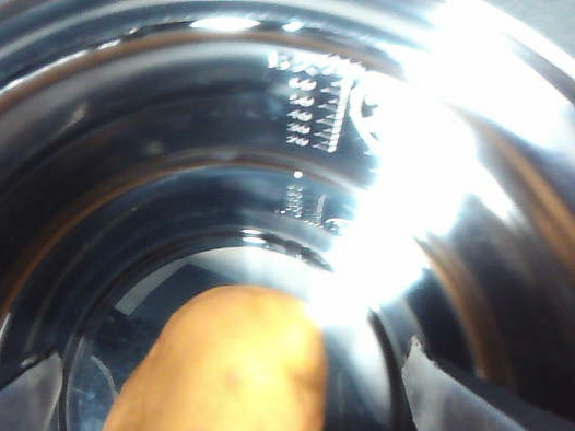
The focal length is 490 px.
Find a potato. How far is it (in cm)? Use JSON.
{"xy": [219, 409], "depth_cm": 12.8}
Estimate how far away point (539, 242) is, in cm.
12.9
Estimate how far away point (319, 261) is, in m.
0.208
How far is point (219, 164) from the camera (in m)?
0.183
